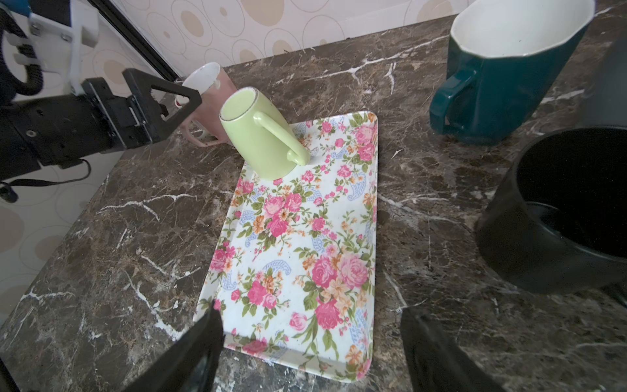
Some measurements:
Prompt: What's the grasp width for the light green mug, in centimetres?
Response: 7.3 centimeters

